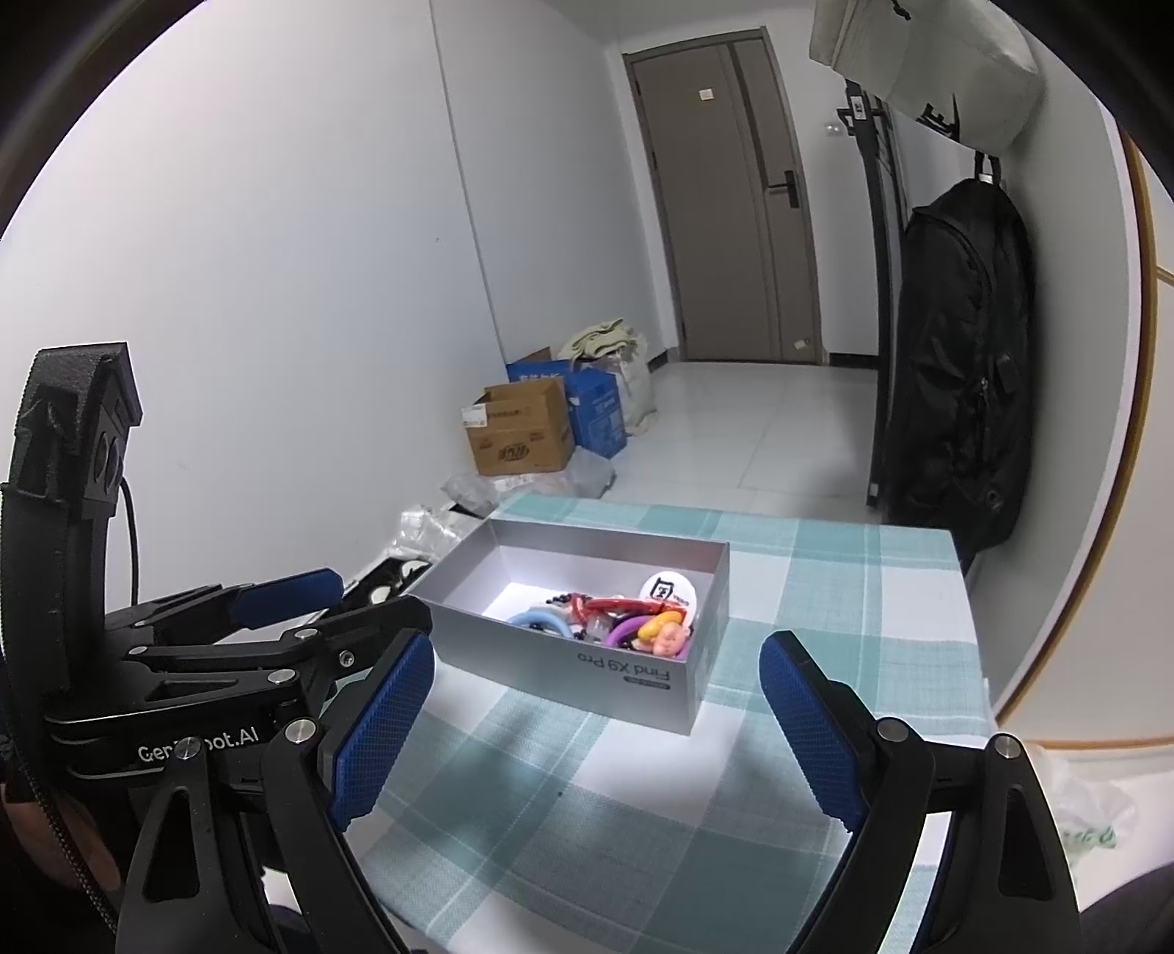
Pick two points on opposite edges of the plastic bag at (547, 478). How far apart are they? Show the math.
Physical size ≈ 48.7 cm
Edge pixels: (448, 495), (613, 468)
Size in the image = √((613 − 448)² + (495 − 468)²) = 167 px
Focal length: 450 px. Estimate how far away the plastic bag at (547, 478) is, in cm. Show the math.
Distance = focal length × physical size / size in the image = 450 × 48.7 / 167 = 131.2 cm
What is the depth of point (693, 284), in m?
2.276
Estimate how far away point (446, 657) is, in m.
0.286
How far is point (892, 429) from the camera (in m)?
0.508
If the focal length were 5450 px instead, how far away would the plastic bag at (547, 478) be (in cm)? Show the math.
Distance = focal length × physical size / size in the image = 5450 × 48.7 / 167 = 1589.3 cm
